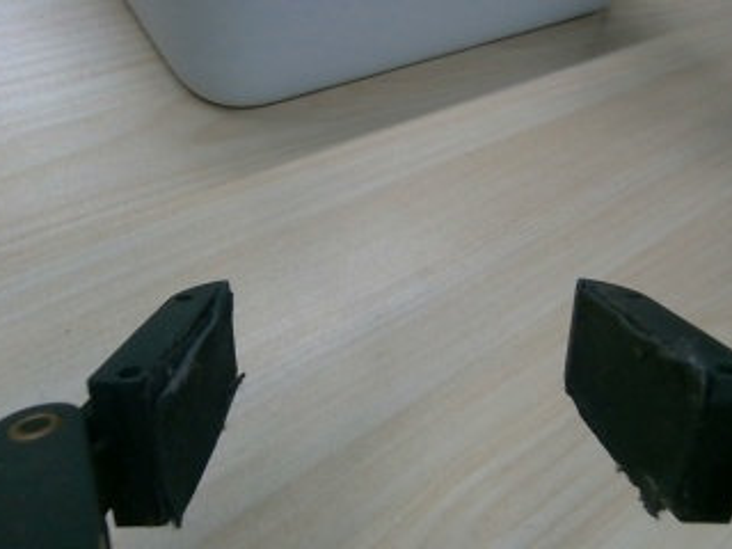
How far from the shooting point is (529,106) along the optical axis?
0.26 meters

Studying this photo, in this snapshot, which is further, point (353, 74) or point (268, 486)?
point (353, 74)

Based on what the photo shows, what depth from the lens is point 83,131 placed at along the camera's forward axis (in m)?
0.19

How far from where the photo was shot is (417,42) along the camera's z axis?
0.762 feet

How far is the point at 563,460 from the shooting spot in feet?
0.55

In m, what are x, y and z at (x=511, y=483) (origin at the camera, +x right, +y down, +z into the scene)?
(0.047, 0.068, 0.160)

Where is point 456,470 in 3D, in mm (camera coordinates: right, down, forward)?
(29, 63, 158)

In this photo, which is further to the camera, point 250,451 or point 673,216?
point 673,216

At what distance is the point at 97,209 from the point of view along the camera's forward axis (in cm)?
17.6

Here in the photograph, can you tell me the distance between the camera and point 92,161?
7.32 inches

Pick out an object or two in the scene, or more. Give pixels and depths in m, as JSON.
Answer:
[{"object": "box", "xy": [337, 44], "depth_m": 0.202}]

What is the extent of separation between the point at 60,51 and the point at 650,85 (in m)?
0.32

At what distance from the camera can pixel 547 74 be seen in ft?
0.92

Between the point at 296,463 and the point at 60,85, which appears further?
the point at 60,85

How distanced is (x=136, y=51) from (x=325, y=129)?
3.64 inches

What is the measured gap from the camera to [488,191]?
8.82 inches

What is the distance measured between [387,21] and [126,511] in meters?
0.20

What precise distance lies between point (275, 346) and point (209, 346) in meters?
0.09
